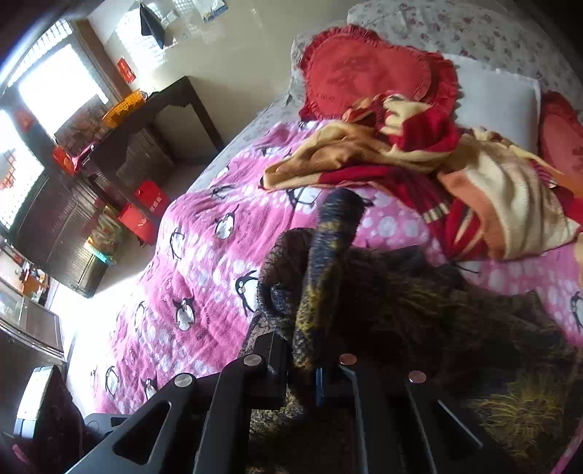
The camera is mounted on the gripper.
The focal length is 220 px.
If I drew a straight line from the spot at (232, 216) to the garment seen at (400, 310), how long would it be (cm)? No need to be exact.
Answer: It comes to 23 cm.
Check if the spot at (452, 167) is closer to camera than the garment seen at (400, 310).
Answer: no
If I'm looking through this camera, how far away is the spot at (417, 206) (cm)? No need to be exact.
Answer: It's roughly 20 cm from the lens.
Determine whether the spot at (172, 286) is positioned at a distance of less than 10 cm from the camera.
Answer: no
